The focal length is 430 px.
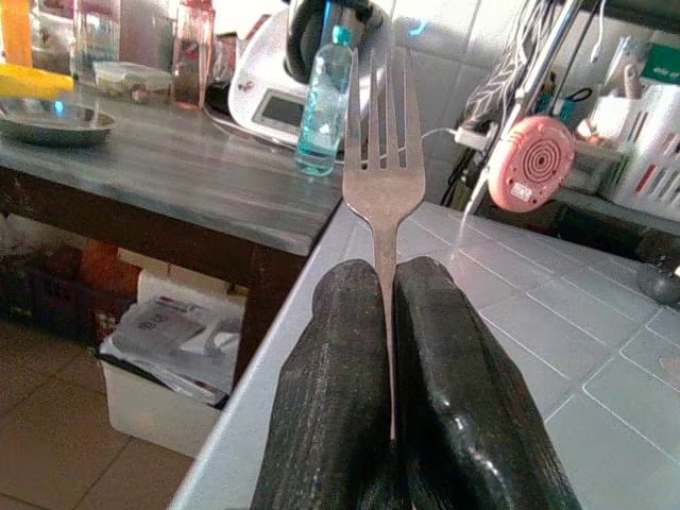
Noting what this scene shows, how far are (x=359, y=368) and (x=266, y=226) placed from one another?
425 millimetres

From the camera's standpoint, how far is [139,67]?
949 millimetres

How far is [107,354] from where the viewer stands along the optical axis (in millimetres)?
882

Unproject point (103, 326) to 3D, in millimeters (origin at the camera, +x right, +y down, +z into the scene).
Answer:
(-662, 219, 1197)

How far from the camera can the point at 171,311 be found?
1.01m

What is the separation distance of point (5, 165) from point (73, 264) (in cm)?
77.2

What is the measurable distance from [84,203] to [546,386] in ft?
1.76

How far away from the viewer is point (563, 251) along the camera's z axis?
68.8 cm

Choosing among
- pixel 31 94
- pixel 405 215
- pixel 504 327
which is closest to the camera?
pixel 405 215

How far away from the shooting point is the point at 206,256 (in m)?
0.53

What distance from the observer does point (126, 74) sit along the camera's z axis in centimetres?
85.1

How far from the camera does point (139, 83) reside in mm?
874

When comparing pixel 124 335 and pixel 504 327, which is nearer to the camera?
pixel 504 327

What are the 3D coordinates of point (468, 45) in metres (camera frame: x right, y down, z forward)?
(0.301, -0.480, 1.012)

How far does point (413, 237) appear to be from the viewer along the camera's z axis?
57.4 centimetres

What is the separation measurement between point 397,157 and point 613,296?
1.789ft

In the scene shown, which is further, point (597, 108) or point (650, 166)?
point (597, 108)

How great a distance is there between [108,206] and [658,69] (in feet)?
3.34

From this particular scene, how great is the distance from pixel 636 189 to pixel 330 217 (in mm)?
520

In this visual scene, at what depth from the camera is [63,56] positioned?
968mm

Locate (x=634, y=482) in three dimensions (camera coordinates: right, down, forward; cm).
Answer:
(17.5, 13.9, 25.5)

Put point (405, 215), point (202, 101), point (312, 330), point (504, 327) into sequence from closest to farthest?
1. point (312, 330)
2. point (405, 215)
3. point (504, 327)
4. point (202, 101)

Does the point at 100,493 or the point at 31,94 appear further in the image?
the point at 100,493
